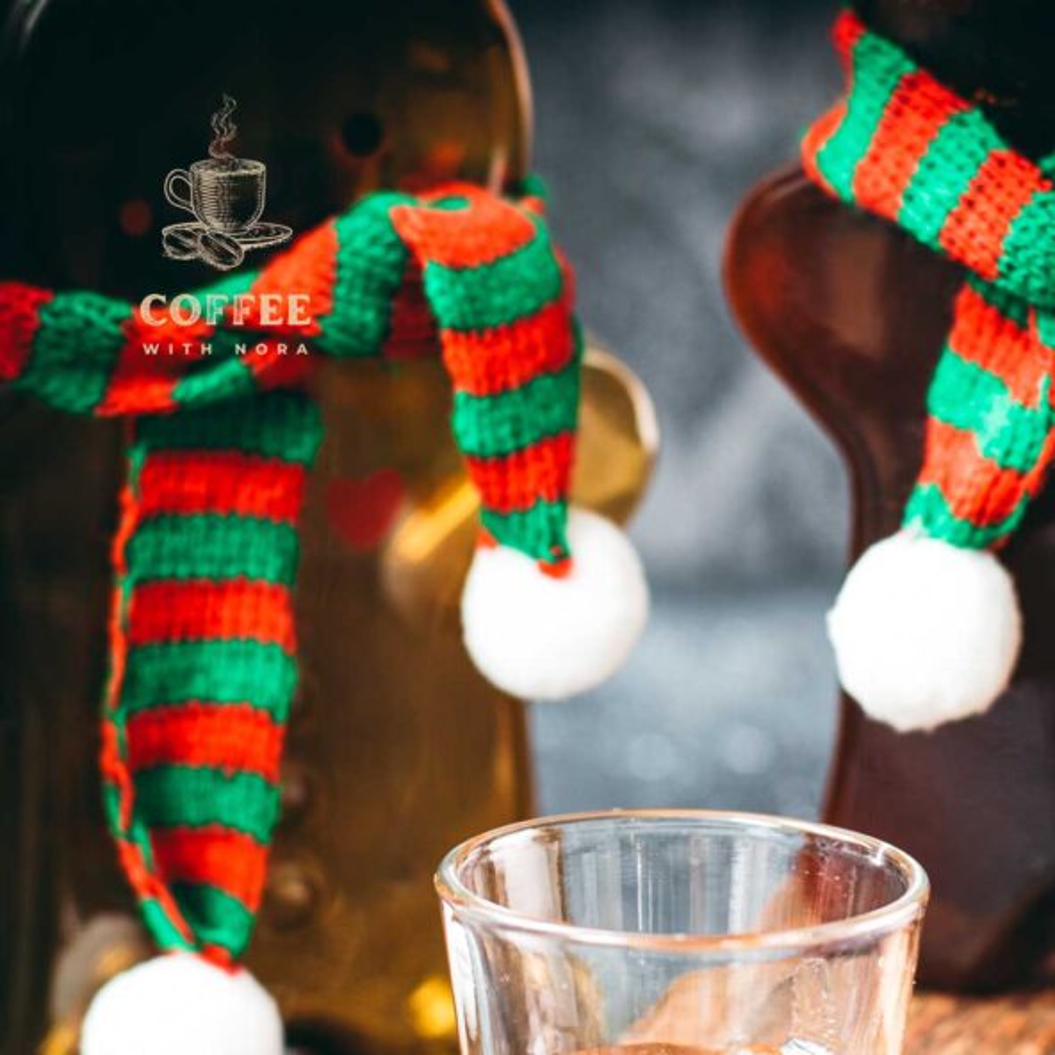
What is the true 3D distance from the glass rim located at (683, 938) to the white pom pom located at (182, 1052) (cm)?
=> around 7.0 centimeters
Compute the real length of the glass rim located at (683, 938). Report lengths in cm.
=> around 4.8 centimeters
